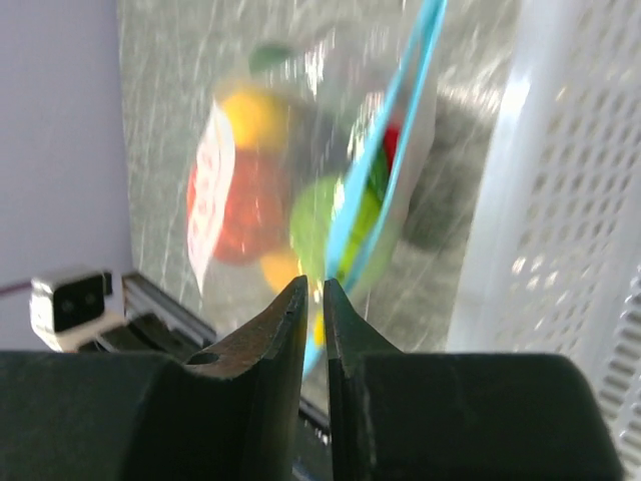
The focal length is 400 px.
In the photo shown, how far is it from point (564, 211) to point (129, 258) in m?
0.713

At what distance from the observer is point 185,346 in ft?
0.985

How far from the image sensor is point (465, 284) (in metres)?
0.148

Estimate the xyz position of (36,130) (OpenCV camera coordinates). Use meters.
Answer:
(-0.420, -0.155, 0.560)

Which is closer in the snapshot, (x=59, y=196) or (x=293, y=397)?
(x=293, y=397)

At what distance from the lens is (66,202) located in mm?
609

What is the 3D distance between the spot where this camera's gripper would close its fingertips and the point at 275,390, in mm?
70

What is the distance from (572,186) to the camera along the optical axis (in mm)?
152

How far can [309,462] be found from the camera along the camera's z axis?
410 mm

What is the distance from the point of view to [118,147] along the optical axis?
0.642 metres

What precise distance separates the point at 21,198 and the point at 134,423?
69.3 cm

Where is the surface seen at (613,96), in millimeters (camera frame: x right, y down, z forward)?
(109, -54, 148)

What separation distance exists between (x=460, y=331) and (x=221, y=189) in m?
0.150

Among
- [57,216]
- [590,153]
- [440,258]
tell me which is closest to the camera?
[590,153]

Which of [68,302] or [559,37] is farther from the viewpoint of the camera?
[68,302]

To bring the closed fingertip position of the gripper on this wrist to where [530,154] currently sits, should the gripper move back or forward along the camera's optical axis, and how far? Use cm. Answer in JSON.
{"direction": "back", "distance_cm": 1.8}

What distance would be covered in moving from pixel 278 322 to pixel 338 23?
0.898ft

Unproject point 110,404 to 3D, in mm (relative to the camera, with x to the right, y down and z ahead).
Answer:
(-18, 13, 31)

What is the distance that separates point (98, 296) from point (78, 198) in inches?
15.60

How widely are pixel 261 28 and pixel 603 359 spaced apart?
14.33 inches

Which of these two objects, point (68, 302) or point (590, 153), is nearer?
point (590, 153)

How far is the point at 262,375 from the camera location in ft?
0.222

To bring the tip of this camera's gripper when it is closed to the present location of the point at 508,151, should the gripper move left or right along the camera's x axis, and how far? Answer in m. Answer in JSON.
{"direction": "right", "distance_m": 0.065}

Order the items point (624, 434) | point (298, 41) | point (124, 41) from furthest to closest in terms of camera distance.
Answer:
point (124, 41)
point (298, 41)
point (624, 434)

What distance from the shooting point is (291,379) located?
0.366ft

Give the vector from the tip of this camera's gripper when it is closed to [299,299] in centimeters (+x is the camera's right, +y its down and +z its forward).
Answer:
(-0.4, 0.1, -2.3)

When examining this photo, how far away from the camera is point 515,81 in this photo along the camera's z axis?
12.5 centimetres
